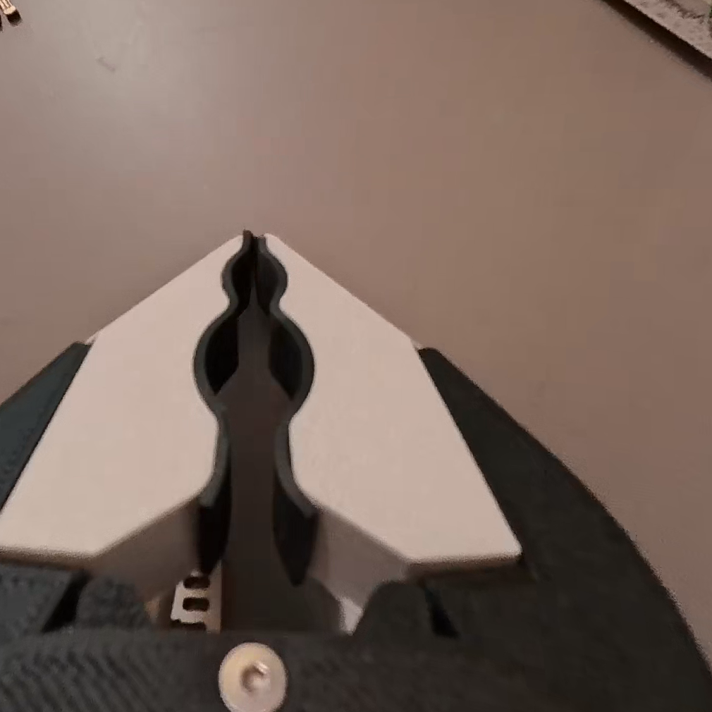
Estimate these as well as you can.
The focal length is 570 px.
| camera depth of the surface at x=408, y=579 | 7 centimeters |
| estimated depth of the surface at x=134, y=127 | 15 centimeters |
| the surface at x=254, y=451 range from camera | 14 centimeters |
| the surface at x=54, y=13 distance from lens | 15 centimeters |
